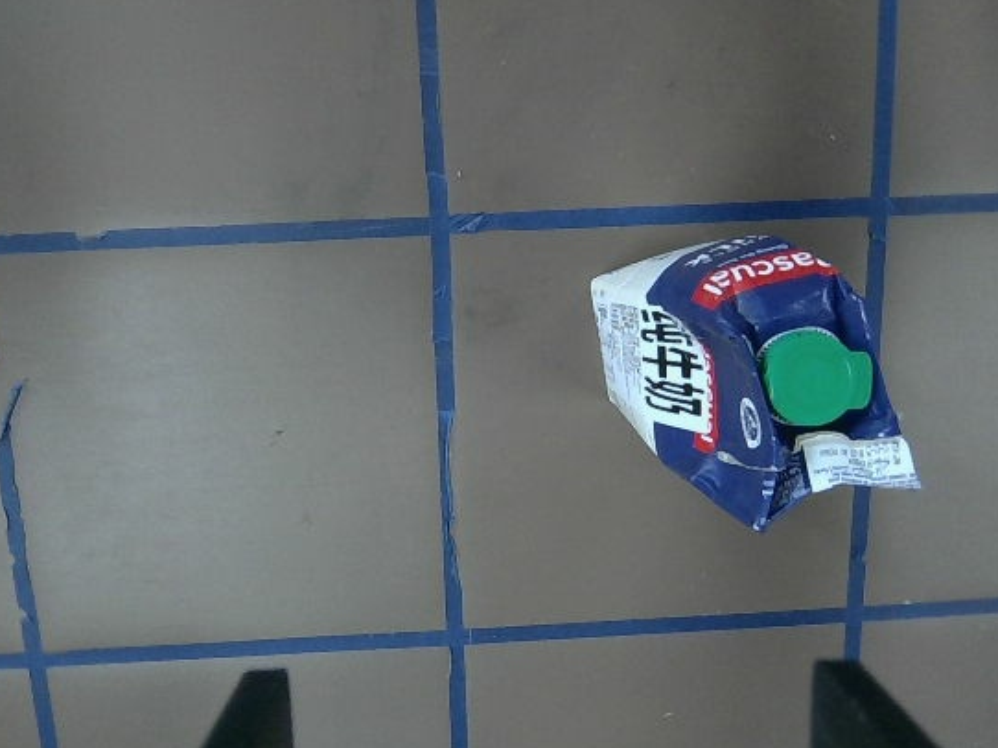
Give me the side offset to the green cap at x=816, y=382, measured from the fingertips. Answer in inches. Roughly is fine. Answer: right by 4
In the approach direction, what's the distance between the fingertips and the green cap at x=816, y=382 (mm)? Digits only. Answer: 125
